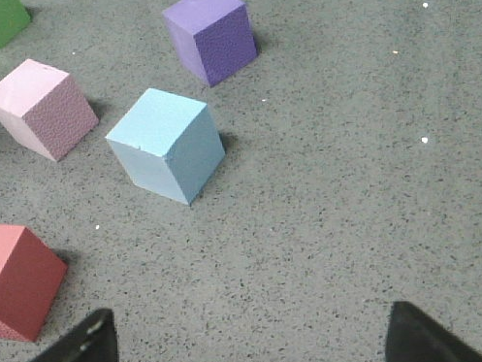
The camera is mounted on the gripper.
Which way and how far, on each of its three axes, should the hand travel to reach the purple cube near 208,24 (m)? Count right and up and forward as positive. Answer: [-0.044, 0.075, 0.363]
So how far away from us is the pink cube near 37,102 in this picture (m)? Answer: 0.411
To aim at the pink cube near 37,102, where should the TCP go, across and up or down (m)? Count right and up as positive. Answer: [-0.188, 0.013]
